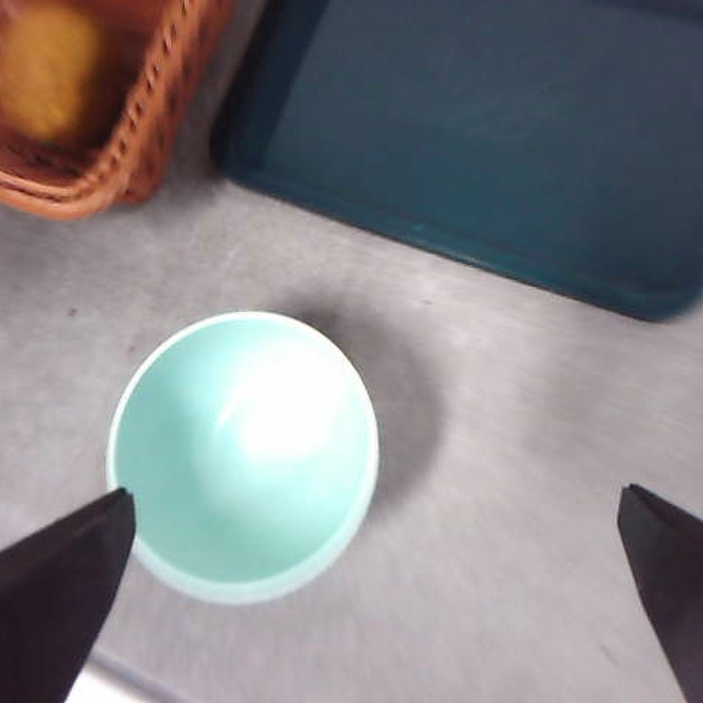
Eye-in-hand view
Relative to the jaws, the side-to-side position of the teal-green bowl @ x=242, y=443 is 68 millimetres to the left.
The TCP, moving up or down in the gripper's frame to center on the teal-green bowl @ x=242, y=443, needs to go 93 millimetres down.
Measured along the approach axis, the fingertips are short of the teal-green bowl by 191 millimetres.
